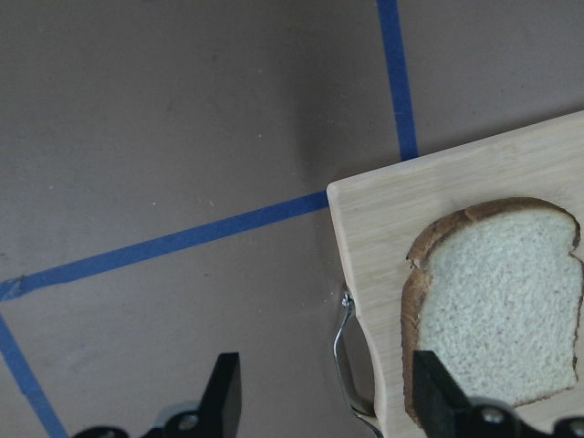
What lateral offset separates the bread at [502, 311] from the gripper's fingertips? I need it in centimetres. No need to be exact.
11 cm to the right.
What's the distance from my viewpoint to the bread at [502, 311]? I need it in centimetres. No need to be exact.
Approx. 24 cm.
